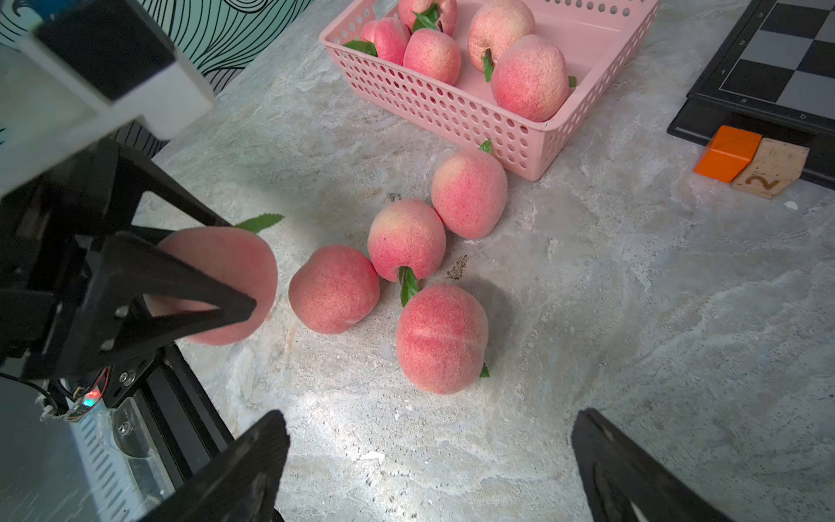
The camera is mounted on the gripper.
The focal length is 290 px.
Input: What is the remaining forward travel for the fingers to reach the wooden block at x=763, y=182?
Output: 184 mm
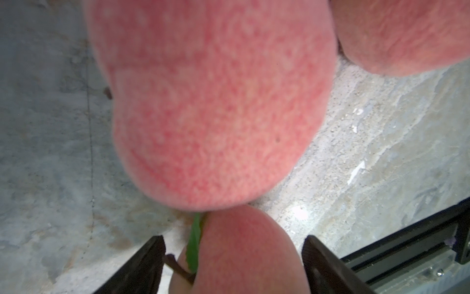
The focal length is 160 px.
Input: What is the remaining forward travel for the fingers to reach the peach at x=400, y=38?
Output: 21 mm
